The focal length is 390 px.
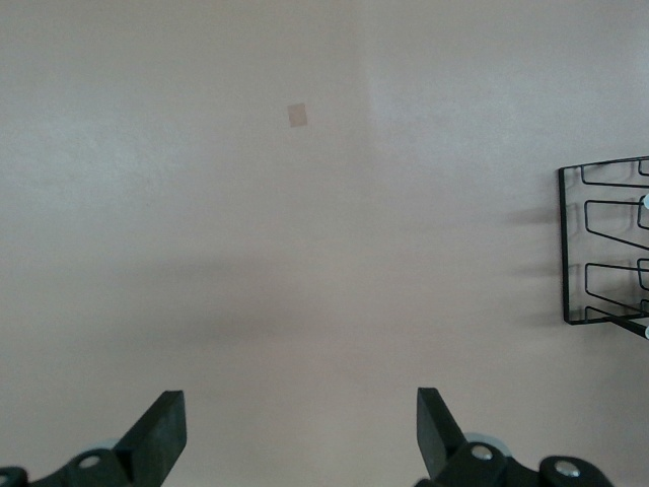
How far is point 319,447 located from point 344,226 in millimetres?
352

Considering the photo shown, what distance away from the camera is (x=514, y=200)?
21.58 inches

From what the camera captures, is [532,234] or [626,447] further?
[626,447]

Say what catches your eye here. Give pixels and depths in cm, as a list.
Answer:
- holder (598,249): 55.3 cm

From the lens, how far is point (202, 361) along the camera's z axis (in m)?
0.604

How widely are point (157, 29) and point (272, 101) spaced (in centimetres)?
18.4

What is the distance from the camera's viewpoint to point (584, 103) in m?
0.525

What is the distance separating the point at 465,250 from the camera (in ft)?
1.843

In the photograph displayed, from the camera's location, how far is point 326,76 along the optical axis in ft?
1.749

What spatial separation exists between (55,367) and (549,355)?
30.00 inches

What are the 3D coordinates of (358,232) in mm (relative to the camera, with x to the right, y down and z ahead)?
(44, -22, 564)

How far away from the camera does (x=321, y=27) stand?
0.524m

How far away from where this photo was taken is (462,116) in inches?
21.02

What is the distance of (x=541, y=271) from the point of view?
56.2cm

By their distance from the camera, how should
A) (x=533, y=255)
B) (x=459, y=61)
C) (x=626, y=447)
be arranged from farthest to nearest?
(x=626, y=447) > (x=533, y=255) > (x=459, y=61)

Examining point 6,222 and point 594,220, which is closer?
point 594,220

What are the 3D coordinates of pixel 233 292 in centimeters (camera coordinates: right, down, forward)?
(-14.0, 6.7, 58.5)

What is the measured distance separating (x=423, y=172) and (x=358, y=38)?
201 millimetres
